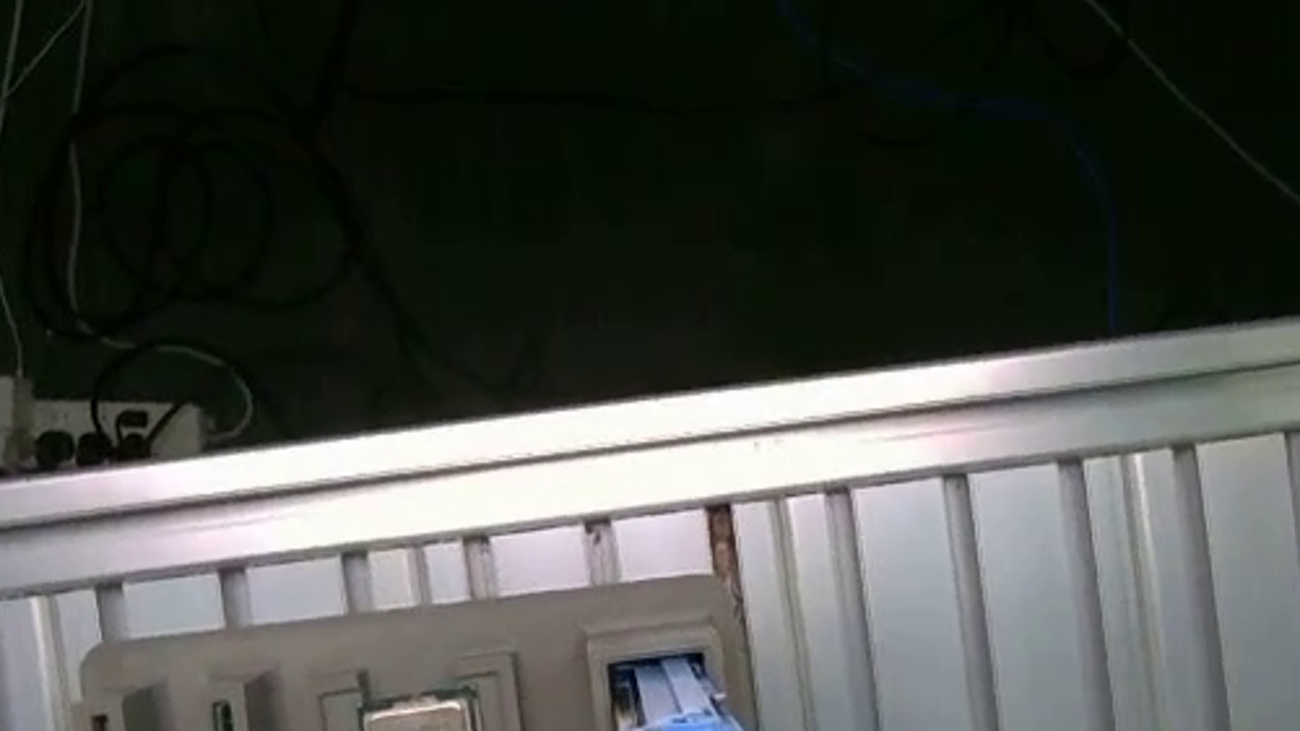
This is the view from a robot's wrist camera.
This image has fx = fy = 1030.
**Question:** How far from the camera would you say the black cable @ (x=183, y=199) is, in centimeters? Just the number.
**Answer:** 115.6

